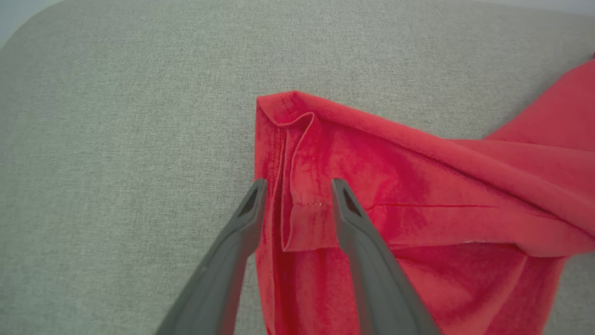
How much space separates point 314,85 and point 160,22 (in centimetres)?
15.8

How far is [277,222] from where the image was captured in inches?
4.85

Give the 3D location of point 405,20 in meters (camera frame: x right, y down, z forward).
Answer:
(0.096, -0.125, 0.199)

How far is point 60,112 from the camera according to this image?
0.170 metres

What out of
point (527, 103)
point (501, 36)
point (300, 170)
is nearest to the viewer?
point (300, 170)

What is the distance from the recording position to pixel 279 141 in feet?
0.437

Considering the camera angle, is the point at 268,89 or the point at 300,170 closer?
the point at 300,170

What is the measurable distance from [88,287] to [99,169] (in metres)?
0.073

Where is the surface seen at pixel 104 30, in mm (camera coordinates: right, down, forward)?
(-179, -121, 203)

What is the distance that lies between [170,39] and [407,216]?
8.85 inches

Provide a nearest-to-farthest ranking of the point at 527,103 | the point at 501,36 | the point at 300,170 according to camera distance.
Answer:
the point at 300,170 < the point at 527,103 < the point at 501,36

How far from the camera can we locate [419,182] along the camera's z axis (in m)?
0.118

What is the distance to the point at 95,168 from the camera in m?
0.150

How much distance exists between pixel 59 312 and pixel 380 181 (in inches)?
7.91

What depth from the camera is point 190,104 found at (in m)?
0.164

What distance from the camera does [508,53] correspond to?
0.184 m

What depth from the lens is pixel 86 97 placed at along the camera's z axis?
173 millimetres

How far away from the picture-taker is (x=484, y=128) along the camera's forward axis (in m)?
0.154

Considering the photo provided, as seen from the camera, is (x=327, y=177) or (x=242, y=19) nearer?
(x=327, y=177)

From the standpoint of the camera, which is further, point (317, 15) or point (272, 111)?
point (317, 15)

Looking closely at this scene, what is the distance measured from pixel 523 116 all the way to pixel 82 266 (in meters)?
0.306

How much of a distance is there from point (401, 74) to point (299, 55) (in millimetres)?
80

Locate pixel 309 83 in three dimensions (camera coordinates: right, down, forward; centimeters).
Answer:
(0.9, -5.7, 16.9)
